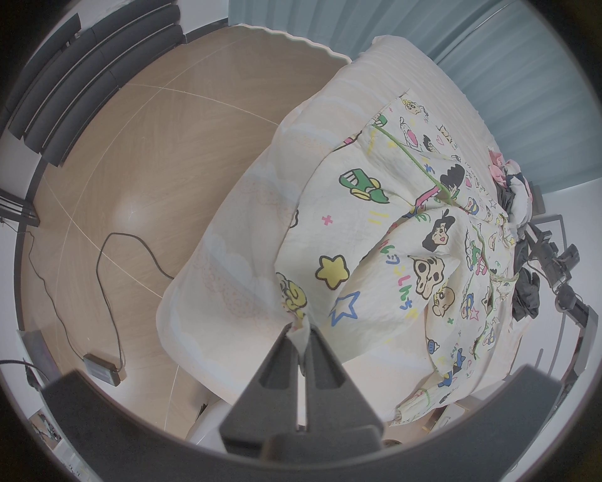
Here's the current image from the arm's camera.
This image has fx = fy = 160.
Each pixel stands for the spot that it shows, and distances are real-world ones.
* **dist the point at (x=262, y=233) to the point at (x=214, y=116):** 75 cm.
* **lens-to-point at (x=198, y=115) distance:** 52 cm.
* **the point at (x=286, y=162) depth from viewpoint:** 14 cm.
* **depth reading for the point at (x=262, y=233):** 12 cm.
* **the point at (x=356, y=285) depth:** 10 cm.
* **measured depth of the point at (x=214, y=116):** 54 cm.
